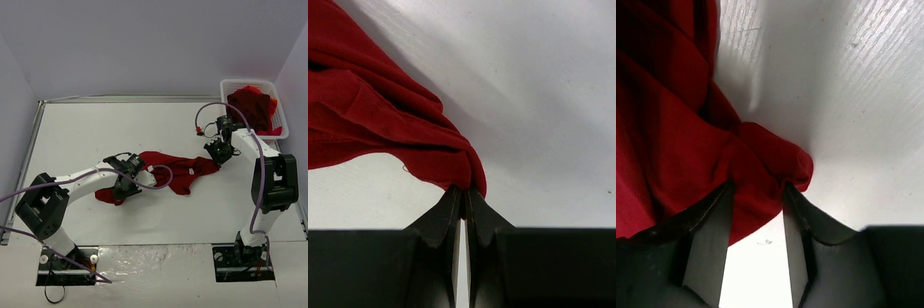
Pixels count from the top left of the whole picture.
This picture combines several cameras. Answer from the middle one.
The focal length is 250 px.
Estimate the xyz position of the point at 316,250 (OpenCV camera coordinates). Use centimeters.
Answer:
(-1.9, 1.2, 3.2)

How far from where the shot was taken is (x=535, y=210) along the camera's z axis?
0.717 feet

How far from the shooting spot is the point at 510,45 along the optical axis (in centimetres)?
14.3

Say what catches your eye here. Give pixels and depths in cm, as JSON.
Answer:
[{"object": "t-shirt", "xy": [355, 122], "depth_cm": 14.5}]

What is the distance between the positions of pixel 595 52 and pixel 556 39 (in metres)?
0.03

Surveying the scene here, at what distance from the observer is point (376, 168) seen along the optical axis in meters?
0.19

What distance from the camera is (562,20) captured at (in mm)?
136

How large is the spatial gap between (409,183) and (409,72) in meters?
0.09

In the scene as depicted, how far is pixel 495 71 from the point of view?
0.497ft

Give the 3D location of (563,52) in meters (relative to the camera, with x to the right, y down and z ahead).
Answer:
(0.059, -0.059, 0.146)

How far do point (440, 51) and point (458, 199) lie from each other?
0.08 metres

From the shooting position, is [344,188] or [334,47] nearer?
[334,47]

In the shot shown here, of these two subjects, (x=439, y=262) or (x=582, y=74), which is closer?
(x=439, y=262)

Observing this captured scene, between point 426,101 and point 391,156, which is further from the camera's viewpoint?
point 391,156

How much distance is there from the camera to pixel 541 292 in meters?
0.03

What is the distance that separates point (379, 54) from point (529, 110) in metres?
0.10

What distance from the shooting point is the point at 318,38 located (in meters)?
0.13

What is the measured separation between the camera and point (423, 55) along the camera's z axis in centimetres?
14.6
